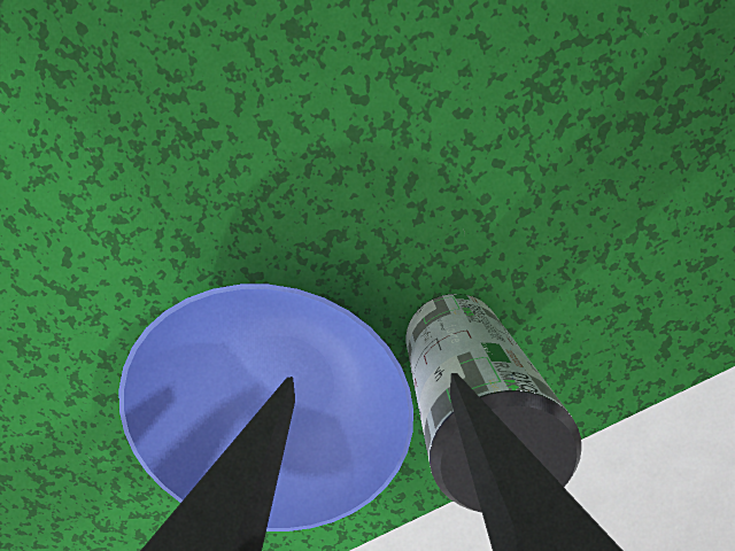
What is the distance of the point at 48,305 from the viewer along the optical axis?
28.0 cm

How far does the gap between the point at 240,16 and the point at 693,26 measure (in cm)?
25.6

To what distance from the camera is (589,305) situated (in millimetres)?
280

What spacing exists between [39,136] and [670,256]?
0.412 metres

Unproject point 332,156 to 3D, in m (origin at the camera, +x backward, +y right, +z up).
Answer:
(-0.249, -0.022, 0.074)

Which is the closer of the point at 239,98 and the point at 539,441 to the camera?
the point at 539,441

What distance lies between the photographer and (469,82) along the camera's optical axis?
0.236 m

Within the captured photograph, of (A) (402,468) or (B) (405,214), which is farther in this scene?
(A) (402,468)

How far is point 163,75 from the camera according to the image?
0.770 ft

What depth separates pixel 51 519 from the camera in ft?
1.119

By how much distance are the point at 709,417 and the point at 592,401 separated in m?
1.281

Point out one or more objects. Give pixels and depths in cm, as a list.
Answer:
- can (495, 378): 17.4 cm
- bowl (239, 367): 29.1 cm

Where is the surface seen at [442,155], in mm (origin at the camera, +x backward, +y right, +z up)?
(-249, 47, 75)

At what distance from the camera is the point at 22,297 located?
27.8cm

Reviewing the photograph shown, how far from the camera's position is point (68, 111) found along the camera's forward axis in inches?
9.49

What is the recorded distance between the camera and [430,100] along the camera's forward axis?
0.784 feet

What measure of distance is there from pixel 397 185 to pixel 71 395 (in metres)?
0.289

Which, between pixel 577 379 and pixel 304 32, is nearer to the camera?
pixel 304 32
